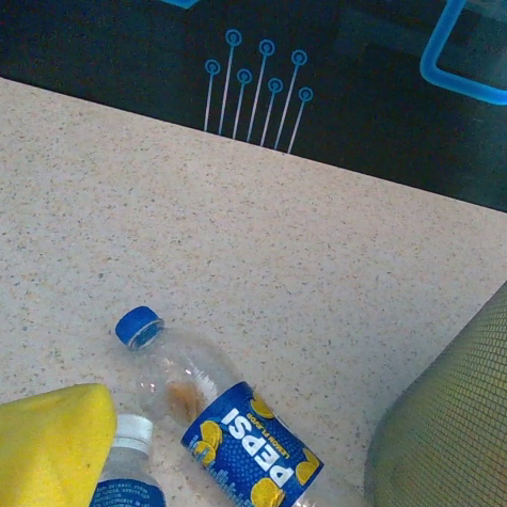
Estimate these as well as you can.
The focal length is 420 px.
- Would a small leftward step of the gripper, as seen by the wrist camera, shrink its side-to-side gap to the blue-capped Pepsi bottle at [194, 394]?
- yes
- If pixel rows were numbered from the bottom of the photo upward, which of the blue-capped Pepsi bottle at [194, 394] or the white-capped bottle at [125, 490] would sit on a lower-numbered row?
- the white-capped bottle
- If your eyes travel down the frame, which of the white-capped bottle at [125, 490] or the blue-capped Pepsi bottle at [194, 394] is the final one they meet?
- the white-capped bottle
